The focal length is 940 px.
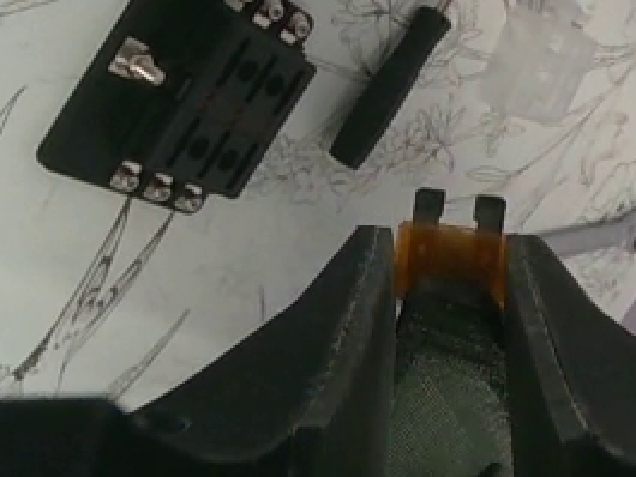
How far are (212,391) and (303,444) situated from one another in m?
0.021

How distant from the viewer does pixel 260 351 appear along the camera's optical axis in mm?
97

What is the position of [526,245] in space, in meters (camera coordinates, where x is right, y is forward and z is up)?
(0.030, 0.132, -0.001)

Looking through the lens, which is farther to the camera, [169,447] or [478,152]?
[478,152]

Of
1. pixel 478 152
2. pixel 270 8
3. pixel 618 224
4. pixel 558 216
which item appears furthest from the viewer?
pixel 618 224

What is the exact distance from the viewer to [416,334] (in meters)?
0.143

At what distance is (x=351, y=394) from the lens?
0.088 metres

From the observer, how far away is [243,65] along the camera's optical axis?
31.2 cm

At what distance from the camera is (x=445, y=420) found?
0.149m

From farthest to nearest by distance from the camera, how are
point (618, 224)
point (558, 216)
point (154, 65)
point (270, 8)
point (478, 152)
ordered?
point (618, 224)
point (558, 216)
point (478, 152)
point (270, 8)
point (154, 65)

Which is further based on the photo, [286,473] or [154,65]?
[154,65]

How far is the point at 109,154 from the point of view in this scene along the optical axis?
0.317 m

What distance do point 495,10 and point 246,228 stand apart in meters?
0.153

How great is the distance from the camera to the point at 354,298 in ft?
0.369

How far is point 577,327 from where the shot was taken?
99 mm

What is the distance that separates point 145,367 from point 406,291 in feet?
0.868

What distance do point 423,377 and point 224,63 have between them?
186 millimetres

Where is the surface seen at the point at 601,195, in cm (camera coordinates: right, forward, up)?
(18.7, 60.4, 2.8)

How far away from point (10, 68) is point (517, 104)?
0.886 ft

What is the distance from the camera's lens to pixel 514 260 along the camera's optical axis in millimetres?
124

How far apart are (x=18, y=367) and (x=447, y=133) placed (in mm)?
213

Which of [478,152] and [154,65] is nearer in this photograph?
[154,65]

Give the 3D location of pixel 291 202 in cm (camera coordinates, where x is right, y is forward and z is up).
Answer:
(-1.0, 39.8, 1.5)
